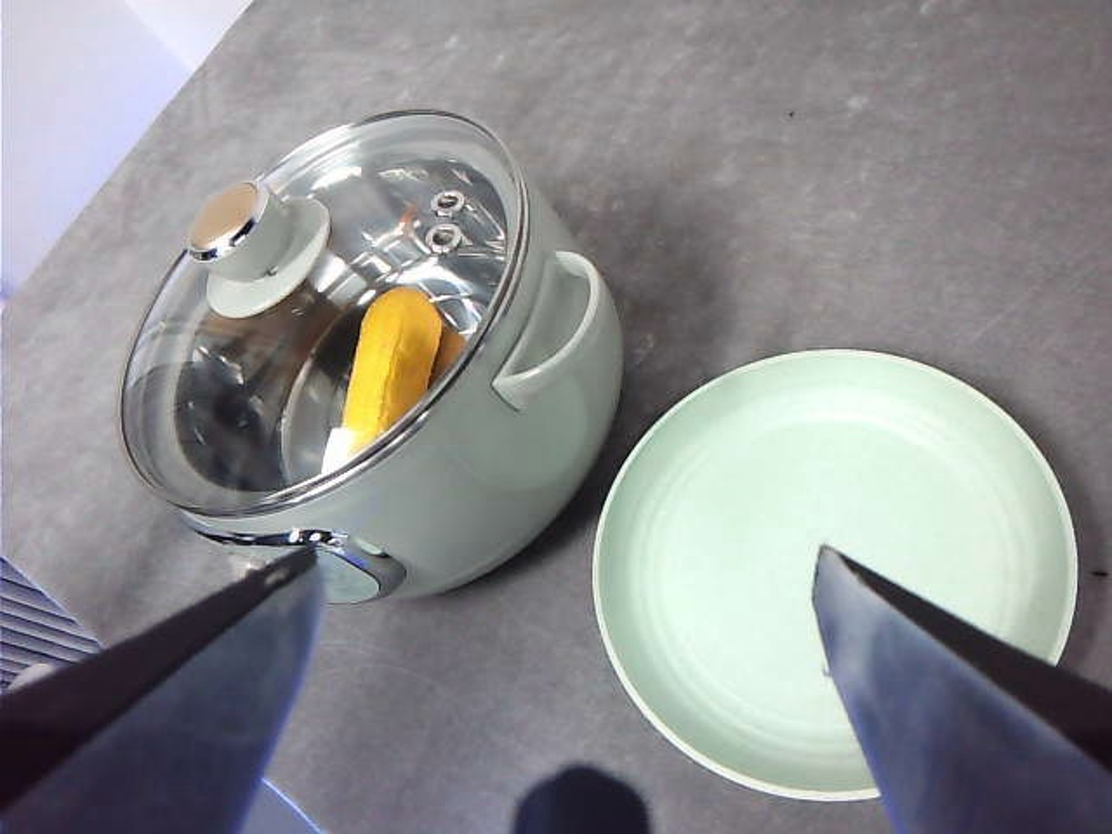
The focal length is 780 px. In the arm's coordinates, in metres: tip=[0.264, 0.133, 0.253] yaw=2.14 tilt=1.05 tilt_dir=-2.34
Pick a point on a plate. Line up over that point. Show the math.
Plate: pixel (862, 452)
Spot straight below the gripper: (789, 816)
Gap right in the image ≈ 0.061 m
Gap up in the image ≈ 0.150 m
Image right, in the arm's axes = (cos(yaw), sin(yaw)) = (cos(2.14), sin(2.14)) = (-0.539, 0.842)
Image up, in the arm's axes = (-sin(yaw), cos(yaw)) = (-0.842, -0.539)
Move = gap right × image right + gap up × image up = 0.061 × (-0.539, 0.842) + 0.150 × (-0.842, -0.539) = (-0.159, -0.029) m
Target = tip + move = (0.264, 0.133) + (-0.159, -0.029) = (0.105, 0.104) m
Distance to move = √((-0.159)² + (-0.029)²) = 0.162 m
Lined up to begin with (within 0.02 m)? 0.162 ≥ 0.02, so no
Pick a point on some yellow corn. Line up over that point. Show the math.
Yellow corn: pixel (400, 330)
Spot straight below the gripper: (789, 816)
Gap right in the image ≈ -0.160 m
Gap up in the image ≈ 0.233 m
Image right, in the arm's axes = (cos(yaw), sin(yaw)) = (cos(2.14), sin(2.14)) = (-0.539, 0.842)
Image up, in the arm's axes = (-sin(yaw), cos(yaw)) = (-0.842, -0.539)
Move = gap right × image right + gap up × image up = -0.160 × (-0.539, 0.842) + 0.233 × (-0.842, -0.539) = (-0.110, -0.260) m
Target = tip + move = (0.264, 0.133) + (-0.110, -0.260) = (0.154, -0.127) m
Distance to move = √((-0.110)² + (-0.260)²) = 0.282 m
Lined up to begin with (within 0.02 m)? 0.282 ≥ 0.02, so no
